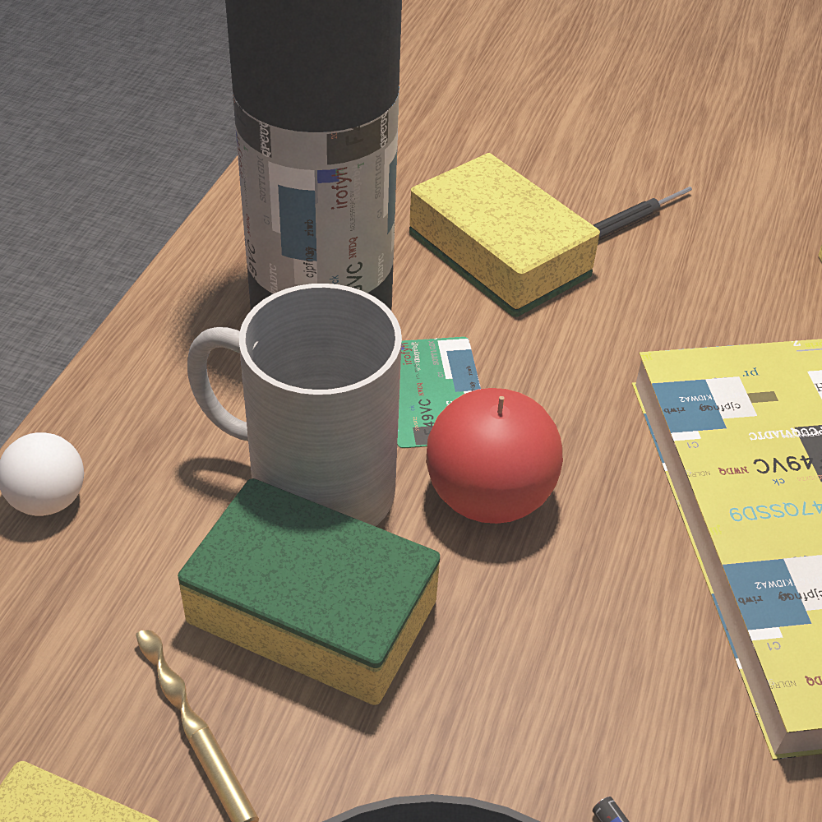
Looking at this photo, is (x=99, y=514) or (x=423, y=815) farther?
(x=99, y=514)

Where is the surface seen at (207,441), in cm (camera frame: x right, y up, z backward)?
(-11.3, -1.7, -66.2)

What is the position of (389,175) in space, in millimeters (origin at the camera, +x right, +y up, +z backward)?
(-12, 129, -650)

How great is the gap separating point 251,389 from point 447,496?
0.12m

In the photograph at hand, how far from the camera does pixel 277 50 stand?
0.57 meters

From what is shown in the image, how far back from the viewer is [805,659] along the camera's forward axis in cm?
54.8

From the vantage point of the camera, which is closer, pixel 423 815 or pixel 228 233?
pixel 423 815

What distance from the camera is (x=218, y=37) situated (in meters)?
2.32

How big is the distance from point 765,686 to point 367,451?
21.4 centimetres

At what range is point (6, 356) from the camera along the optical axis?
1.70 meters

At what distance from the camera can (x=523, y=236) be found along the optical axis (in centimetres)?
73.7

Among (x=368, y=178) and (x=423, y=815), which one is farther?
(x=368, y=178)

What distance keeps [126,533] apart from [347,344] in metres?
0.15

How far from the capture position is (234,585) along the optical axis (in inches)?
21.62

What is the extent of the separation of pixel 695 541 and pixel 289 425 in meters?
0.23

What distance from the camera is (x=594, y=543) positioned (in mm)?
622

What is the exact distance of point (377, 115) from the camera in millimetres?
610
